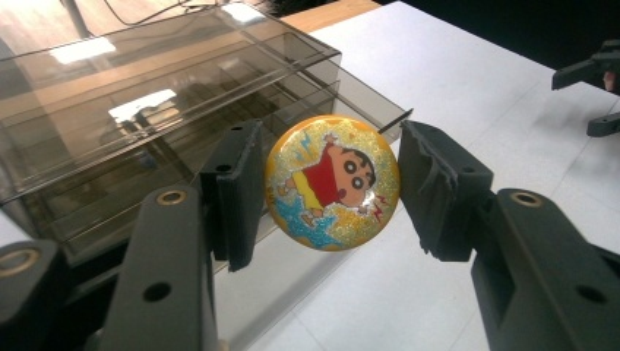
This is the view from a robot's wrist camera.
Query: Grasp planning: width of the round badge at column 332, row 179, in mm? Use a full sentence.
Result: The round badge at column 332, row 179 is roughly 39 millimeters across.
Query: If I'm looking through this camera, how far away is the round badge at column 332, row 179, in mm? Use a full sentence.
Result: From where the picture was taken, the round badge at column 332, row 179 is about 92 millimeters away.
